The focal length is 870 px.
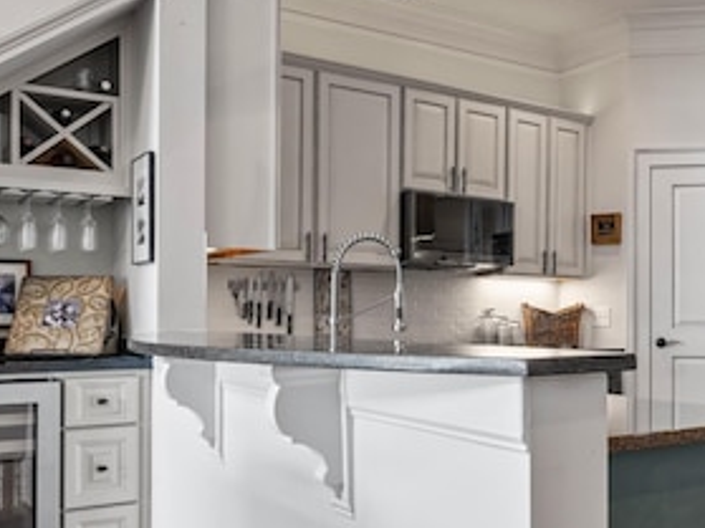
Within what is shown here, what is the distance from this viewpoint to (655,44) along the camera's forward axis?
17.4 ft

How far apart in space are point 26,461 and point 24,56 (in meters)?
1.40

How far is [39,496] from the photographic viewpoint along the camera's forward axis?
3.13 meters

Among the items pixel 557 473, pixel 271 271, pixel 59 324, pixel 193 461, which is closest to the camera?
pixel 557 473

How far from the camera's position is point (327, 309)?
4790 mm

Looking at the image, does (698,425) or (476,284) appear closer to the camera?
(698,425)

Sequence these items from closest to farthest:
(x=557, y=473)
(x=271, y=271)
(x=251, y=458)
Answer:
1. (x=557, y=473)
2. (x=251, y=458)
3. (x=271, y=271)

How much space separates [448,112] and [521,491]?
3882mm

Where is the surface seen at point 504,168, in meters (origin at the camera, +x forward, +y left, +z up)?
(5.26, -0.93, 0.58)

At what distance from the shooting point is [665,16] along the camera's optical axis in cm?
523

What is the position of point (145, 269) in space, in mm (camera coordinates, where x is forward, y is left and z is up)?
(3384, 750, -21)

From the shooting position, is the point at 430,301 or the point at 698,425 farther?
the point at 430,301

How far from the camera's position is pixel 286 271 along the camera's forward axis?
4.73 meters

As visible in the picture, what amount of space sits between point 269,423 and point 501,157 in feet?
10.9

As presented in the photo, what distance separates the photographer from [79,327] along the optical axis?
348cm

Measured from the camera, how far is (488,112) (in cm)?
519

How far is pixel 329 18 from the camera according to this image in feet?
16.6

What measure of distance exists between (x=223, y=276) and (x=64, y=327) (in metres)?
1.20

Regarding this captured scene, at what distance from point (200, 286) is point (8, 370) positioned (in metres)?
0.68

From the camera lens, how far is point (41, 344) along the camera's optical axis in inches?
136

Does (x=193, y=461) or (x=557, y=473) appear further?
(x=193, y=461)

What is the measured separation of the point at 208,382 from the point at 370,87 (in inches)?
99.3

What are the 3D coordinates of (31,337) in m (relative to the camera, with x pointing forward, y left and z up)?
(3.48, 1.18, -0.28)
